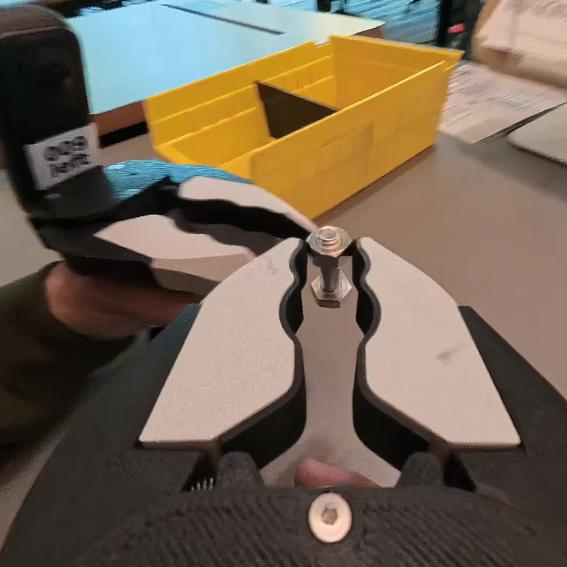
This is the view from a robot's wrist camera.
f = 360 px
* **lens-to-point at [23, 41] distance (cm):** 16.6
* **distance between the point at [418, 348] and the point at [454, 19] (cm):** 284.0
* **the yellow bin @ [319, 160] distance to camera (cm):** 32.4
